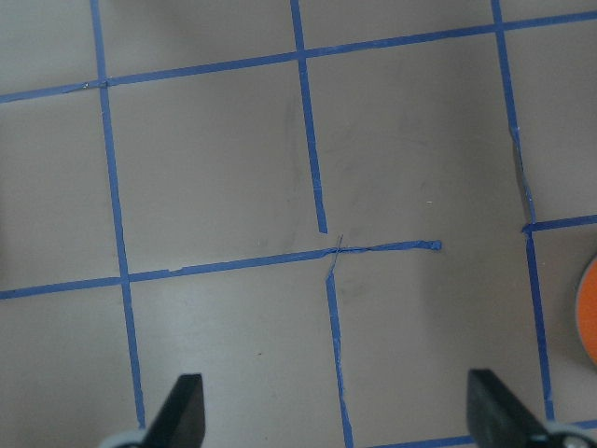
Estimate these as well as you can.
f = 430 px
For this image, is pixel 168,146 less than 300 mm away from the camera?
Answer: No
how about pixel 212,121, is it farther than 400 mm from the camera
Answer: Yes
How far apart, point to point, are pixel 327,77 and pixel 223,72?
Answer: Straight line: 125 mm.
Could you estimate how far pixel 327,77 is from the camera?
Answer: Its depth is about 515 mm.
